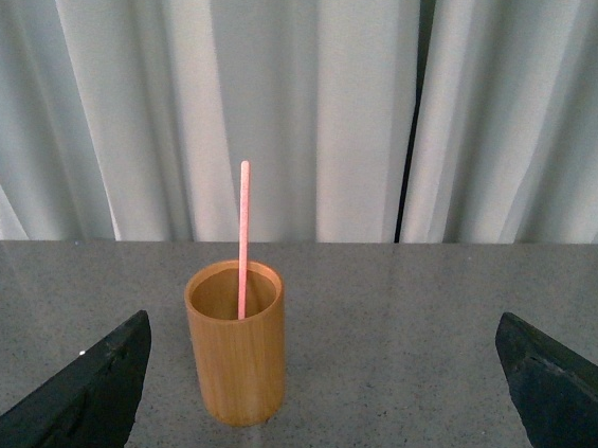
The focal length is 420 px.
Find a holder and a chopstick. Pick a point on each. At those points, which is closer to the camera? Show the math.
Holder: at (234, 364), depth ~ 33.4 cm
Chopstick: at (242, 239), depth ~ 37.0 cm
Compare the depths: 33.4 < 37.0
Closer: holder
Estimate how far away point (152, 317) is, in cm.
50.9
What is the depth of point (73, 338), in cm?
48.0
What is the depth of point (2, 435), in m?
0.06
